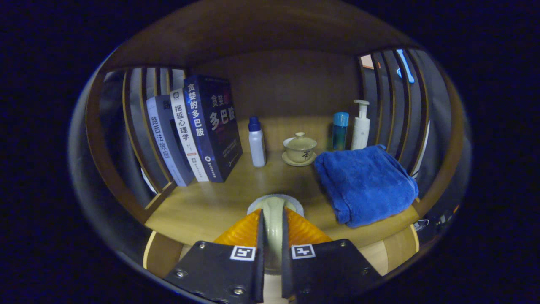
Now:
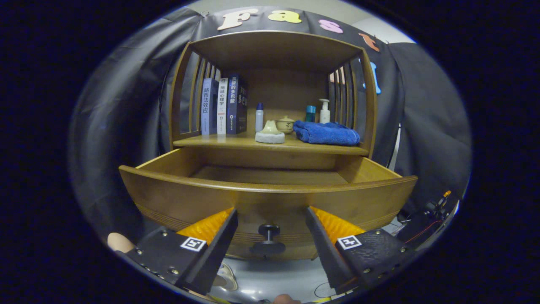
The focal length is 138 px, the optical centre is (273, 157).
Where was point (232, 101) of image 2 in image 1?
[199, 132]
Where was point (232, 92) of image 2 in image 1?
[195, 115]
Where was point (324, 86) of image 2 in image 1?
[354, 73]
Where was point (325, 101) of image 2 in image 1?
[363, 104]
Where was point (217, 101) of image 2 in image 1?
[179, 133]
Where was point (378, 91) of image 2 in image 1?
[410, 80]
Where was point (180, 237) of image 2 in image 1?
on the gripper
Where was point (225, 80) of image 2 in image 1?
[179, 93]
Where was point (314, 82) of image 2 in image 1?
[337, 66]
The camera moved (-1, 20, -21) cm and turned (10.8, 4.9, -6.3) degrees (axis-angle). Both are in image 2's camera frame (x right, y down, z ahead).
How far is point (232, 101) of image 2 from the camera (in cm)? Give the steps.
Match in image 1: (199, 132)
Lens distortion: too large to triangulate
Depth ~ 43.9 cm
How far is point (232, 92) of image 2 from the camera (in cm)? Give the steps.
Match in image 1: (195, 115)
Lens distortion: too large to triangulate
Depth ~ 42.9 cm
